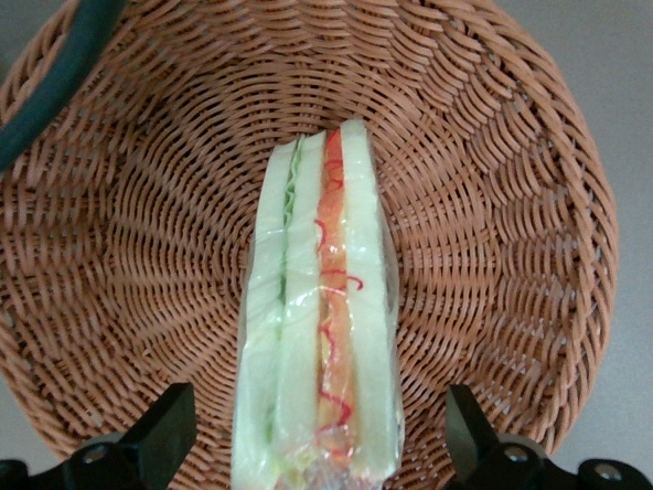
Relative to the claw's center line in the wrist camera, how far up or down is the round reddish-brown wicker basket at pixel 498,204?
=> up by 0.067 m
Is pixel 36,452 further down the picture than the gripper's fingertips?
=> yes
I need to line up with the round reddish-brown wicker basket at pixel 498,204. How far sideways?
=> right by 0.084 m
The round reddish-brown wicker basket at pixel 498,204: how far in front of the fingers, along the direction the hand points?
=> 0.065 m
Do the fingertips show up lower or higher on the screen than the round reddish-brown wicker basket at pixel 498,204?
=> lower
